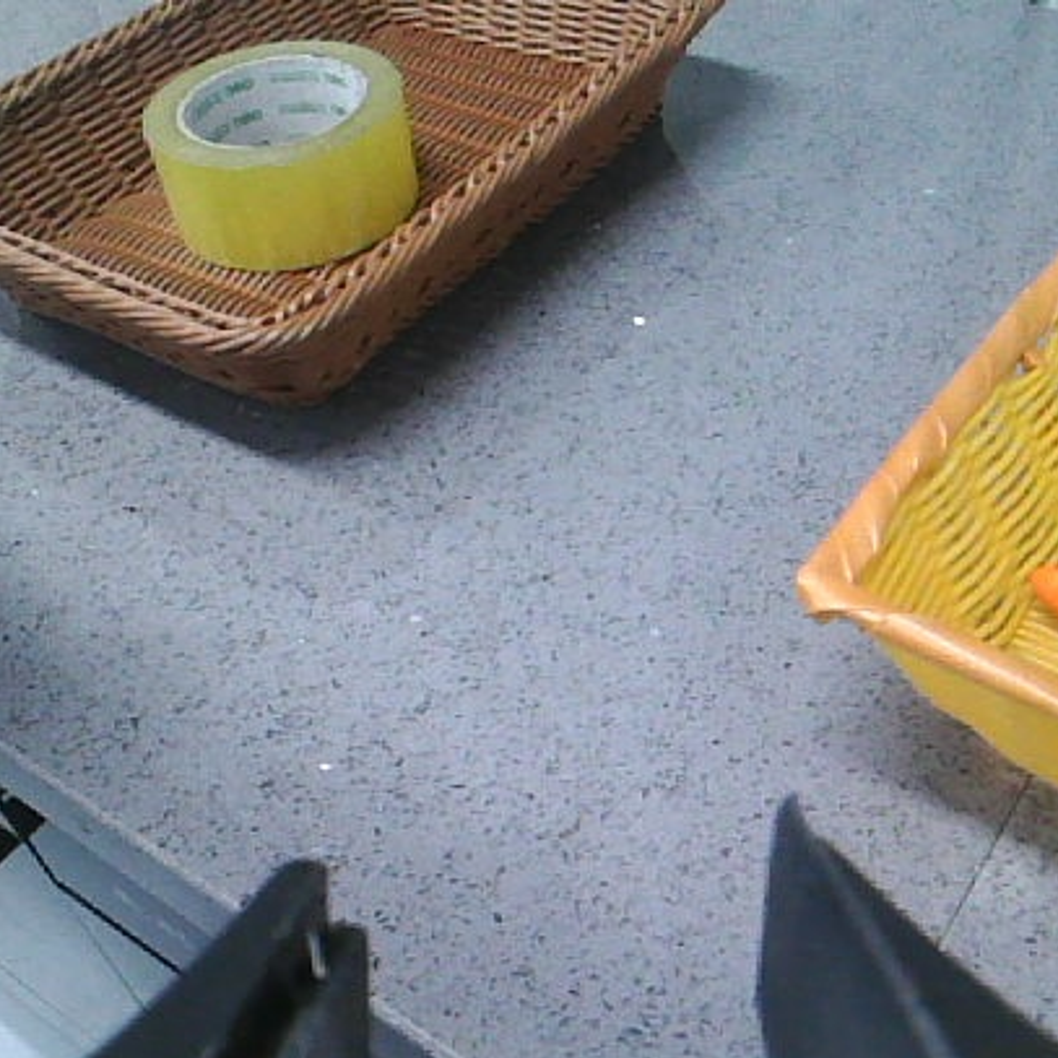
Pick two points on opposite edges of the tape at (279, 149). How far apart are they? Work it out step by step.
Actual size ≈ 10.8 cm
Edges: (160, 181), (413, 131)
Apparent size = √((413 - 160)² + (181 - 131)²) = 258 px
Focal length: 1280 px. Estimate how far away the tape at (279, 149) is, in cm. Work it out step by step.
Depth = focal length × actual size / apparent size = 1280 × 10.8 / 258 = 53.6 cm
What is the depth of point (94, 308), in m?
0.460
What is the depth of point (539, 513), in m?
0.459
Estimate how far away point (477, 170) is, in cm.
49.1
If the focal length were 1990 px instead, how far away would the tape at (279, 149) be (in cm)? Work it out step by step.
Depth = focal length × actual size / apparent size = 1990 × 10.8 / 258 = 83.3 cm
